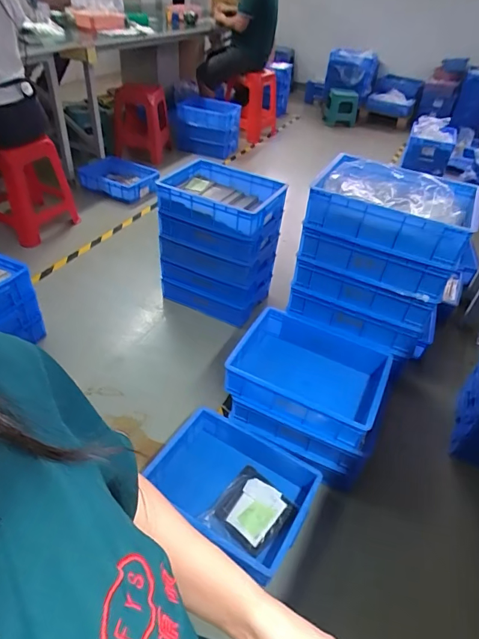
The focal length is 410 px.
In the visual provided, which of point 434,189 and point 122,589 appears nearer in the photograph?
point 122,589

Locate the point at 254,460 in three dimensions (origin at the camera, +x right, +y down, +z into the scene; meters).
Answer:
(0.044, 0.416, 1.216)

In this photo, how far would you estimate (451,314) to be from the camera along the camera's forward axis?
1792 mm

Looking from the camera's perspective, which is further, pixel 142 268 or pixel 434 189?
pixel 142 268

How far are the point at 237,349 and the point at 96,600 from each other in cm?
98.4

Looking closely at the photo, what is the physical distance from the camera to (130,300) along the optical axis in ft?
5.617

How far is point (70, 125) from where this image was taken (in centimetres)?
247.6

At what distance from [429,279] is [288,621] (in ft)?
2.876

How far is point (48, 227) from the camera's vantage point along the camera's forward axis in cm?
190.9

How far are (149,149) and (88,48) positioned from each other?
0.651m

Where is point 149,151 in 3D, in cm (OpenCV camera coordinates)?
(-57.5, -107.7, 266.2)

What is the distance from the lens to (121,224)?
6.924ft

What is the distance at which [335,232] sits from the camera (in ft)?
3.571

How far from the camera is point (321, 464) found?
3.784 ft

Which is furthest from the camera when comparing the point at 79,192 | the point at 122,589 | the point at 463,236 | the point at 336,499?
the point at 79,192

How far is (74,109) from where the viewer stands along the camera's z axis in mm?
2465

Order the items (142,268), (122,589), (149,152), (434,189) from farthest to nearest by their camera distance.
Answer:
(149,152) → (142,268) → (434,189) → (122,589)

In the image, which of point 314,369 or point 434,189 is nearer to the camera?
point 434,189

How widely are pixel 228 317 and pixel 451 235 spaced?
92.4 centimetres

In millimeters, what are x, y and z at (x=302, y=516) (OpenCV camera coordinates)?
(166, 526, 1097)

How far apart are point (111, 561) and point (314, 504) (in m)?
1.061

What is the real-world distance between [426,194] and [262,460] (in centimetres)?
84.8

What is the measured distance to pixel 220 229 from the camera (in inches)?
57.18
